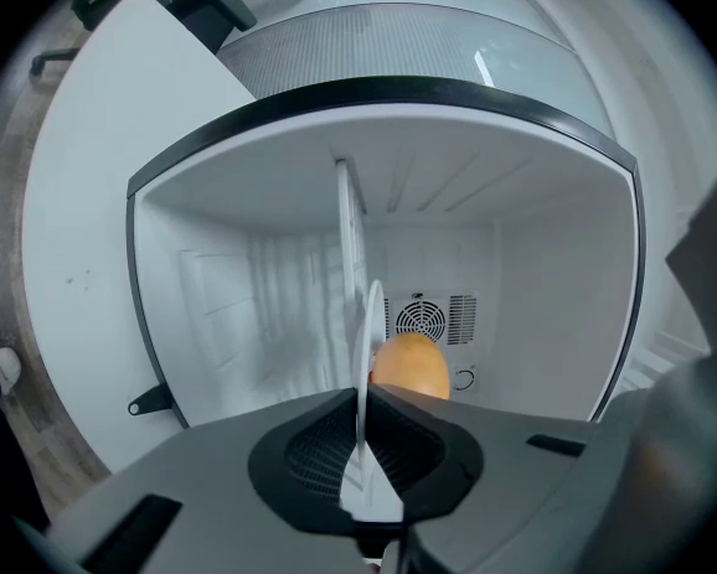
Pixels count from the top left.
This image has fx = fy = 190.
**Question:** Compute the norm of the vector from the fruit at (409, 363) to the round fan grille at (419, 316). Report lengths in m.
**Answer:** 0.179

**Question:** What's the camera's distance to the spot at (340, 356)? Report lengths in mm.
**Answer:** 306

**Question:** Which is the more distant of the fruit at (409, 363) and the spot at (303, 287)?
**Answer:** spot at (303, 287)

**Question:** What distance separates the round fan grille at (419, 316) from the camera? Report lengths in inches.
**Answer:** 11.2

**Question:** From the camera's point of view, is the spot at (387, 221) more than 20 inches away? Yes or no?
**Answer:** No

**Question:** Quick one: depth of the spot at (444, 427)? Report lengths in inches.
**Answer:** 2.2

